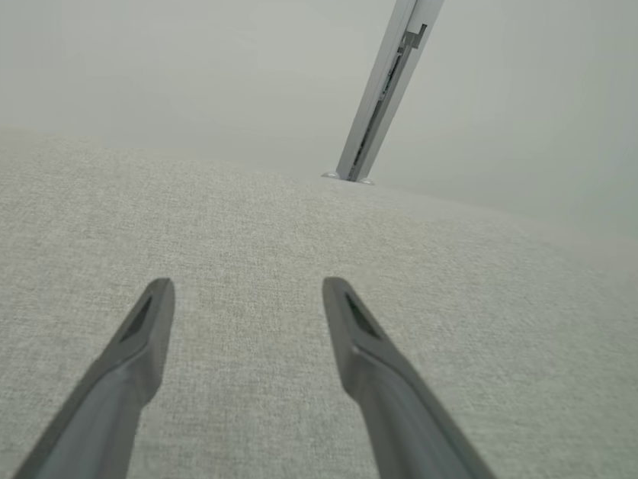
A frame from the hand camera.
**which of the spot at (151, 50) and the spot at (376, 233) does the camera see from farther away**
the spot at (151, 50)

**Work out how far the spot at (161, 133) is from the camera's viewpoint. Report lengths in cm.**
approximately 65.2 cm

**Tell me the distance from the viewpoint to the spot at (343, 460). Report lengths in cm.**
approximately 14.0 cm

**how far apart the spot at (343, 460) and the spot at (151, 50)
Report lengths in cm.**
approximately 64.8 cm

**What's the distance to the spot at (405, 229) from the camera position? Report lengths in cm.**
approximately 32.0 cm

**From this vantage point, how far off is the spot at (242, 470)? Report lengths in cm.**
approximately 12.5 cm

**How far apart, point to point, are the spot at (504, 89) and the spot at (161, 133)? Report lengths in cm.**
approximately 61.3 cm

